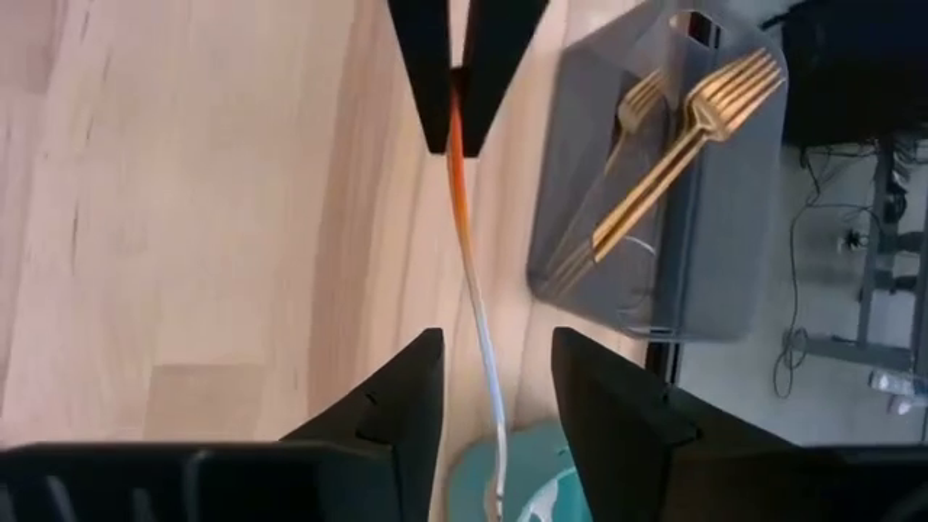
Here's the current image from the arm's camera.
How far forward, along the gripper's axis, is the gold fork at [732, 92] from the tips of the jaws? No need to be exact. 9in
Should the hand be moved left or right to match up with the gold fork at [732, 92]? right
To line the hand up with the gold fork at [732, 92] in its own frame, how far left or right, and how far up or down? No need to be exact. 7in right and 2in up
